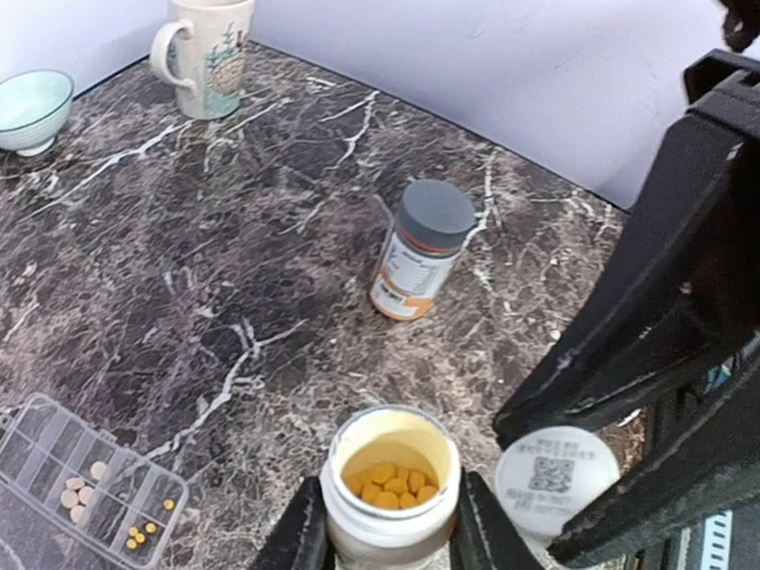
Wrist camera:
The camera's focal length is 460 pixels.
Q1. If a curtain were drawn across the photo starting from the left edge, would the pill box near (34,516) be hidden before the centre is?
A1. yes

Q2. To swap the mug and the cap near (437,214), which way should someone at the camera slide the mug, right or left?
A2. right

Q3. Sorting the image centre and the pill box near (34,516) by x descending, which comes first, the centre or the object?
A3. the centre

Q4. If the picture were gradually cropped from its left side, which of the cap near (437,214) or the mug would survive longer?
A4. the cap

Q5. If the screen darkens row by row starting at the top, which of the mug or the cap near (437,214) goes dark first?
A5. the mug

